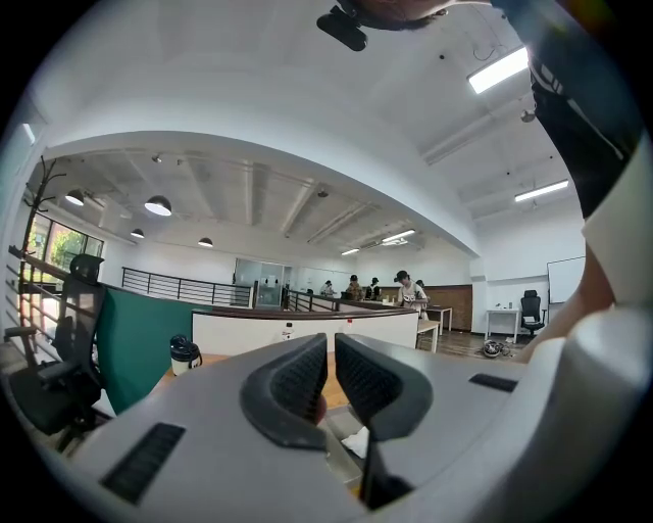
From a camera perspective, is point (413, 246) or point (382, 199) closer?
point (382, 199)

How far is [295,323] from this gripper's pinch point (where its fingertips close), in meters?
0.828

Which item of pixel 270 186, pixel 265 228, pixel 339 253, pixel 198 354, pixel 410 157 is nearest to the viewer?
pixel 198 354

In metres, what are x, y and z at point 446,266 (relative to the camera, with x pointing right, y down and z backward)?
(3.775, 0.165, -4.114)

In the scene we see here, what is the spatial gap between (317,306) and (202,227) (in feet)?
17.724

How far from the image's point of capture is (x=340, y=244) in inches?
242.98

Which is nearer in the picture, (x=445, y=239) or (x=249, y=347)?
(x=249, y=347)

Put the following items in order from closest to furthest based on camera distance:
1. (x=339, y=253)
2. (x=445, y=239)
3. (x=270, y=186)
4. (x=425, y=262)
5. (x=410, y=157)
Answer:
(x=410, y=157) < (x=445, y=239) < (x=270, y=186) < (x=425, y=262) < (x=339, y=253)

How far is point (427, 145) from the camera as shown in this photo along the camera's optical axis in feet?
6.468

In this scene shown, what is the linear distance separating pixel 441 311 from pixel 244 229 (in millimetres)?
7294

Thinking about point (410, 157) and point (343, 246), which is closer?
point (410, 157)

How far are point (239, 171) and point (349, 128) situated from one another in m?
2.898

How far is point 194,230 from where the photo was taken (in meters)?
4.876

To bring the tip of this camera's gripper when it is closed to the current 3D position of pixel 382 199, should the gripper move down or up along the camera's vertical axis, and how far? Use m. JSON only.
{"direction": "up", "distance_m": 0.705}

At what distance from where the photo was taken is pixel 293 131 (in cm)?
108.1

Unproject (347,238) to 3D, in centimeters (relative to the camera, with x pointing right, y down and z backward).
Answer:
(87.5, -91.3, -620.2)

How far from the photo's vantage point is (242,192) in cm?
388.2

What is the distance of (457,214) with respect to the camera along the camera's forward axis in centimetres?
250.4

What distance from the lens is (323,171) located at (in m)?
1.200

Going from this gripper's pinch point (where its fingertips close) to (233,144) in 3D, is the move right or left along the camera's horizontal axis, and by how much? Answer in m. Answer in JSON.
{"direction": "left", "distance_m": 0.703}

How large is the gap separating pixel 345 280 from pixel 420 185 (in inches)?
189.41

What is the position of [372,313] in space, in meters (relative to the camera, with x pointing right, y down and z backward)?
(0.386, 0.431, -1.202)

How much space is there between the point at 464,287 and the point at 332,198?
15.312 feet

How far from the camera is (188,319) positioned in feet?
2.110

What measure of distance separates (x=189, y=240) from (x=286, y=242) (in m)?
3.911

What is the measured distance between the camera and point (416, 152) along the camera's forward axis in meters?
2.049

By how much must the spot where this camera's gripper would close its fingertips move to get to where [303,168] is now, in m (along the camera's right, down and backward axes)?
(-0.196, -0.832, -1.060)
